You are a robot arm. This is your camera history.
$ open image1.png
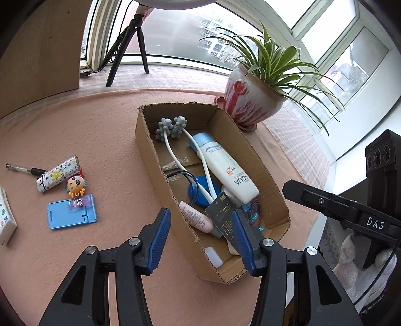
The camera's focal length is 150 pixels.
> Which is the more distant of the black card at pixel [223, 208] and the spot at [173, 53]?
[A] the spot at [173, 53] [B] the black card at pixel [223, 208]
[A] the spot at [173, 53]
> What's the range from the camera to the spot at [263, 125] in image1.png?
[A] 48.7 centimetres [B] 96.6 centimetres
[A] 48.7 centimetres
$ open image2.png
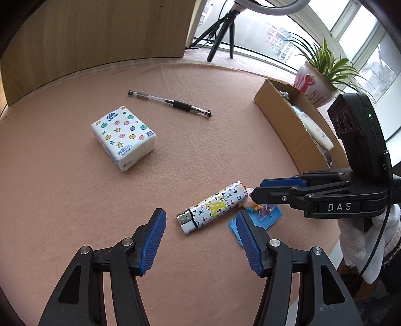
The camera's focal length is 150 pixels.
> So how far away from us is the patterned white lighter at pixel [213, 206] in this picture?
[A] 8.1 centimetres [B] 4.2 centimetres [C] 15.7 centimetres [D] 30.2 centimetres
[C] 15.7 centimetres
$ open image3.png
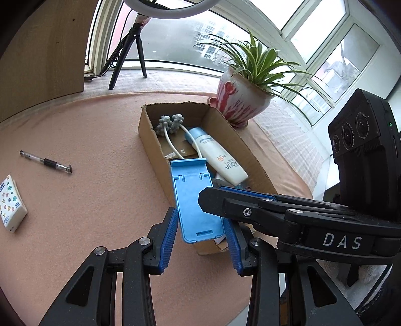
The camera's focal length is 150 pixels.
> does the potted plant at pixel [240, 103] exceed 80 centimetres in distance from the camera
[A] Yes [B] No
[B] No
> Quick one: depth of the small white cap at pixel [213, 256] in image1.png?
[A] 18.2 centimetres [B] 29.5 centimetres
[A] 18.2 centimetres
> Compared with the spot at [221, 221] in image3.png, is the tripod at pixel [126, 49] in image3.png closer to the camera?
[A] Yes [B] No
[B] No
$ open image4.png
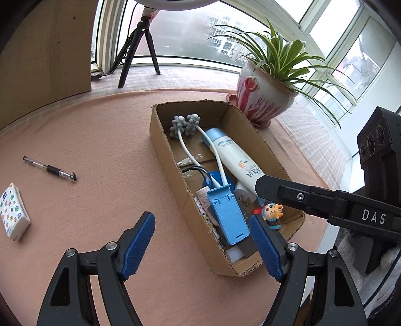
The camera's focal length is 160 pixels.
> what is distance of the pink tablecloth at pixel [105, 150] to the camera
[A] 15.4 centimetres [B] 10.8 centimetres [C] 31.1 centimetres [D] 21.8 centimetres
[D] 21.8 centimetres
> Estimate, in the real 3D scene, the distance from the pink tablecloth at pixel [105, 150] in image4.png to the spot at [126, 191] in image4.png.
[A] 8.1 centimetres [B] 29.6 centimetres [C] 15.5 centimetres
[A] 8.1 centimetres
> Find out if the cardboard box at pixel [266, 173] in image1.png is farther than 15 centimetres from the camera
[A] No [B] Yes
[B] Yes
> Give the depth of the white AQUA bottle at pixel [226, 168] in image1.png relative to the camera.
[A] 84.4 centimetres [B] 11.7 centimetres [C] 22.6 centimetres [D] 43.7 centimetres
[C] 22.6 centimetres
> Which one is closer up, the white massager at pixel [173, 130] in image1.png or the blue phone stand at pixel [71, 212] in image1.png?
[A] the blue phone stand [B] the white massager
[A] the blue phone stand
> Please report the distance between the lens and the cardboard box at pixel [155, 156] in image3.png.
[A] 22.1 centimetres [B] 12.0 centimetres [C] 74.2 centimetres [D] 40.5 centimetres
[A] 22.1 centimetres
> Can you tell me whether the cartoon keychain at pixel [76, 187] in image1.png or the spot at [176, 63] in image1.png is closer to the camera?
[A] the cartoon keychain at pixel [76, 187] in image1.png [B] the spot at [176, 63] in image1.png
[A] the cartoon keychain at pixel [76, 187] in image1.png
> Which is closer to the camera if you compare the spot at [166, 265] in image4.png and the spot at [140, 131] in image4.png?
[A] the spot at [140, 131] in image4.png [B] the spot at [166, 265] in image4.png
[B] the spot at [166, 265] in image4.png
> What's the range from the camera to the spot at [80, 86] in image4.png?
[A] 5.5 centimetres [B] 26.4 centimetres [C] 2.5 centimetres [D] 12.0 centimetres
[B] 26.4 centimetres
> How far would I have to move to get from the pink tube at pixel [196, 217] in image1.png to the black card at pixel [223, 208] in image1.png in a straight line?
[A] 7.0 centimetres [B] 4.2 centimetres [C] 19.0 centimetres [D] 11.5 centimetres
[B] 4.2 centimetres
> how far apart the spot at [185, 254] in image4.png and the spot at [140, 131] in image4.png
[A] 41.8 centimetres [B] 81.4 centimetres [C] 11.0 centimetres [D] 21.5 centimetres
[D] 21.5 centimetres
